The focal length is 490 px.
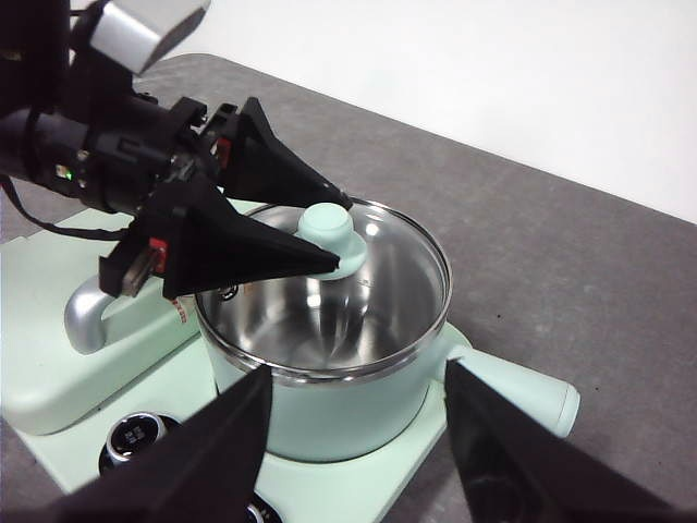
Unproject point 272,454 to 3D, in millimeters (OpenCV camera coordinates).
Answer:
(-53, 122, 308)

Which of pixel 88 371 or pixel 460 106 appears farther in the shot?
pixel 460 106

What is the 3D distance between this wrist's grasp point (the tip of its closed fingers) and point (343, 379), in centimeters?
13.3

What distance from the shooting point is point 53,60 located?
222 mm

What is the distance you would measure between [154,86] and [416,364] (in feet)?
2.613

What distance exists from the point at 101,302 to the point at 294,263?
14.4 cm

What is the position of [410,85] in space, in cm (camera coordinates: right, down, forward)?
(8.2, -27.2, 76.6)

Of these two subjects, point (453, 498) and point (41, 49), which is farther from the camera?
point (453, 498)

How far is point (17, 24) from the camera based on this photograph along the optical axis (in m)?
0.203

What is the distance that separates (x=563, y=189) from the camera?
667mm

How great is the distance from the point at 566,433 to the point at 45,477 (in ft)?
1.147

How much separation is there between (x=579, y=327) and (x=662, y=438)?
0.391 feet

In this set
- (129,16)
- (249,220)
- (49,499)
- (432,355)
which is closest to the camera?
(129,16)

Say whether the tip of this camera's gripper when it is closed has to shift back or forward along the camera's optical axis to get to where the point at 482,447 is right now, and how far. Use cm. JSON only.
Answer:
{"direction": "back", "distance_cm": 3.1}

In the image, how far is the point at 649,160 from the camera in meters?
0.615

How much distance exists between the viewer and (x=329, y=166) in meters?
0.690

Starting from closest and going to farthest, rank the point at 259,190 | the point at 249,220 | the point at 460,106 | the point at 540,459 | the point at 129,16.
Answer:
the point at 540,459, the point at 129,16, the point at 249,220, the point at 259,190, the point at 460,106

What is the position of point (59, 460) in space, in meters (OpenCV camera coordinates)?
(-0.182, 0.123, 0.300)

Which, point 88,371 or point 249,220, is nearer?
point 249,220

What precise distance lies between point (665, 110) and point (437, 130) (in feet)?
1.017

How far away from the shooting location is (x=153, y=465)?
77 millimetres

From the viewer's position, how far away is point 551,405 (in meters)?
0.269

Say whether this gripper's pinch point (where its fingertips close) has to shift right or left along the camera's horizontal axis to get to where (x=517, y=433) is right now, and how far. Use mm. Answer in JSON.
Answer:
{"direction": "right", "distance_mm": 27}

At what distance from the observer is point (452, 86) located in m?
0.725

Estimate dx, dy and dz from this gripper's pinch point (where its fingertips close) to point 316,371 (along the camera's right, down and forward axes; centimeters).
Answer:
(-2.2, 2.7, 12.9)

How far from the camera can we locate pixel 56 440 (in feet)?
1.012

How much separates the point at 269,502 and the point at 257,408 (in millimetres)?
214
